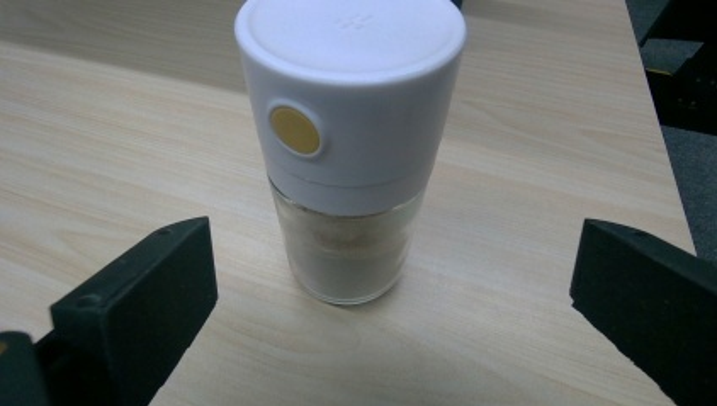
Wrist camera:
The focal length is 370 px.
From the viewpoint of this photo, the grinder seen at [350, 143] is 4.4 in away.
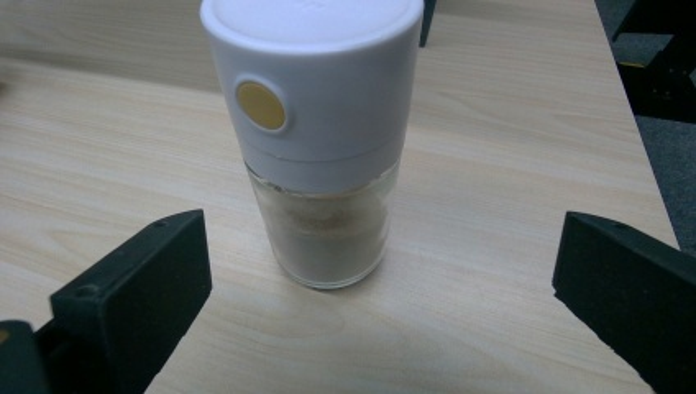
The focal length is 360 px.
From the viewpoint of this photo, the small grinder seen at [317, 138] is 4.6 in away.
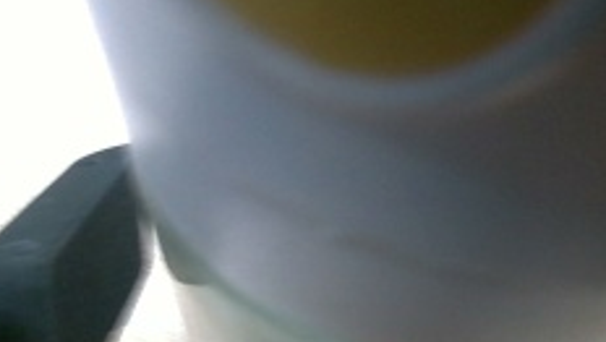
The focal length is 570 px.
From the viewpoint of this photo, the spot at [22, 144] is 7.4 in away.
